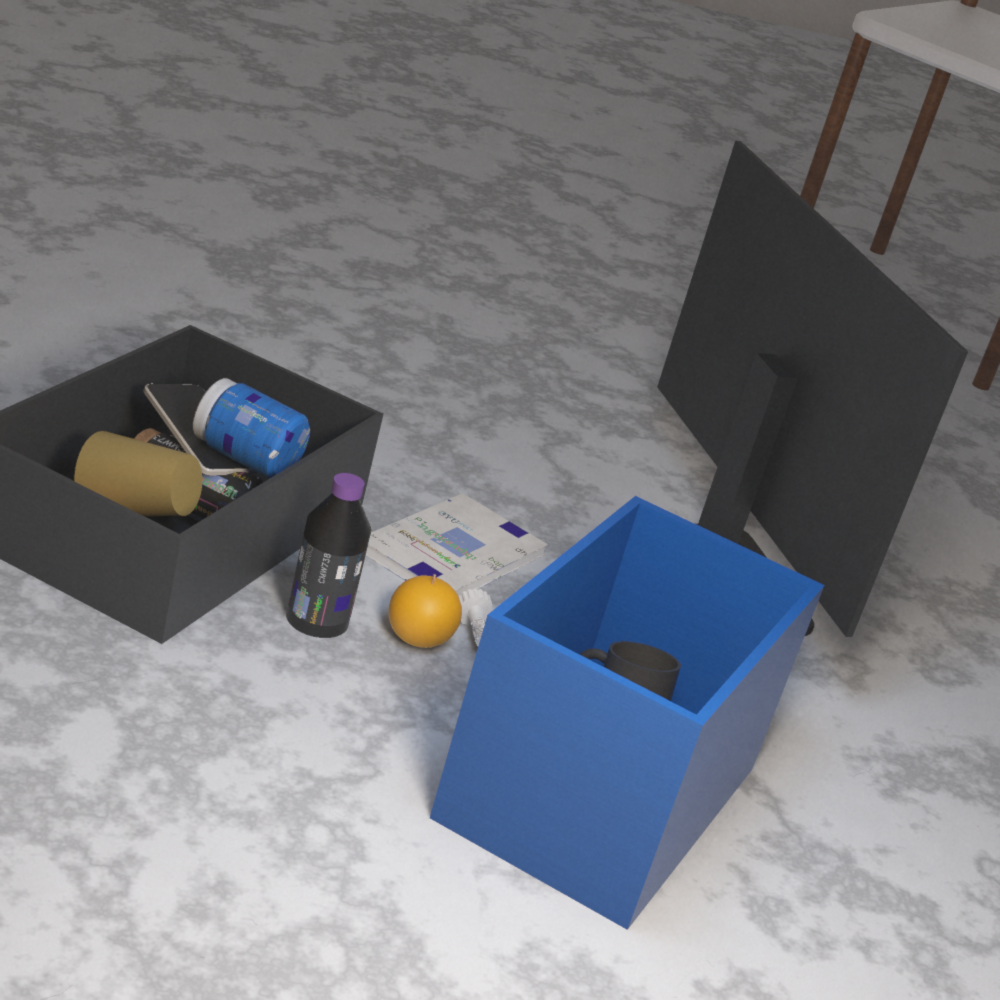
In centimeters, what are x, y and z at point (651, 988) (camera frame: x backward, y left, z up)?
(-145.7, -12.4, -39.9)

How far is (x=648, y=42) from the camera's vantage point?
419.8cm

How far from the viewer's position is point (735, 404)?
2.033m

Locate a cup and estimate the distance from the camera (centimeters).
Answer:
(140,475), 179.2 centimeters

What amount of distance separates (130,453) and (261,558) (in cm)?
16.9

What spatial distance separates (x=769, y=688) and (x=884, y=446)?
28.9cm

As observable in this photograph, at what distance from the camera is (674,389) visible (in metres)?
2.175

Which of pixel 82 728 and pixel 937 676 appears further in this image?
pixel 937 676

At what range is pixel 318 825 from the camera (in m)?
1.531

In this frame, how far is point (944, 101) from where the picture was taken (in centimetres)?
440.4

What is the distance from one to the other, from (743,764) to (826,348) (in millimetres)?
456

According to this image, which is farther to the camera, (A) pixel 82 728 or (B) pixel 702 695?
(B) pixel 702 695

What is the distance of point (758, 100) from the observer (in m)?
3.981

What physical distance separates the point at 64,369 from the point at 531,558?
610 millimetres

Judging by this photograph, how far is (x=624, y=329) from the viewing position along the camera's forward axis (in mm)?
2649

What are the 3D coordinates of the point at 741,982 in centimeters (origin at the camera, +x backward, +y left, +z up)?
(-148.9, -20.2, -40.3)

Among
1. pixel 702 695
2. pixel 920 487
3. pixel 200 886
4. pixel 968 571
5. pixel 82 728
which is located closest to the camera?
pixel 200 886

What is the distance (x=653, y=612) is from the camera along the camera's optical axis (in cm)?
173.9

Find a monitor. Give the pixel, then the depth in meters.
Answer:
[805,385], 1.895 meters
